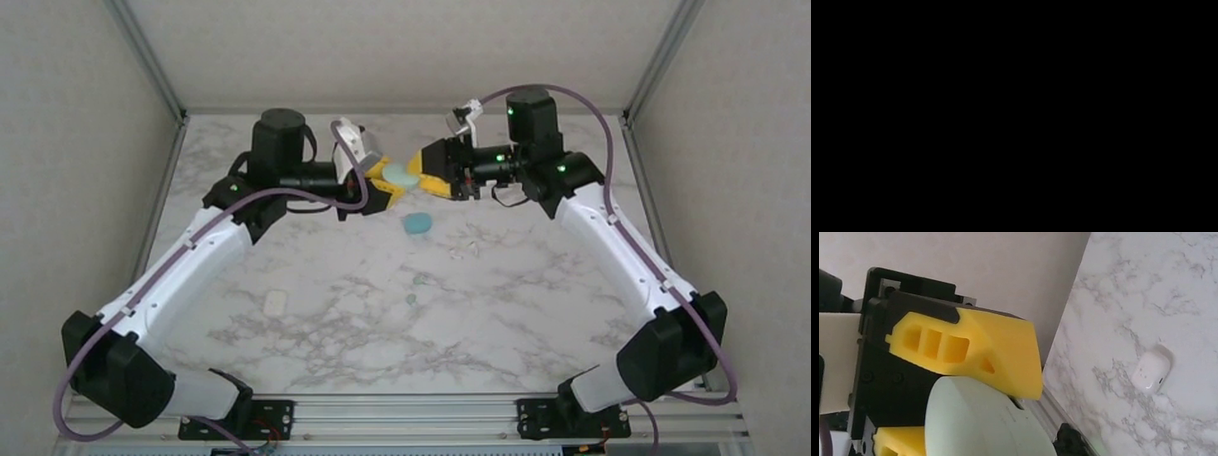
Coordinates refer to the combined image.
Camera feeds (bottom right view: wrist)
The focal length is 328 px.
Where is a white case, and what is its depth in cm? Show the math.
Position in the image: (1153, 370)
Edges: (1141, 391), (1160, 352)
Size in the image = sqrt((1160 - 1141)**2 + (391 - 352)**2) = 43 px
Actual size ~ 6.1 cm
Distance = focal length * actual size / size in the image = 328 * 6.1 / 43 = 46.5 cm
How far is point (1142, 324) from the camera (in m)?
0.495
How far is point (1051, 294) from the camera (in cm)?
76.1
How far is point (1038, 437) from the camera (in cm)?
8.9
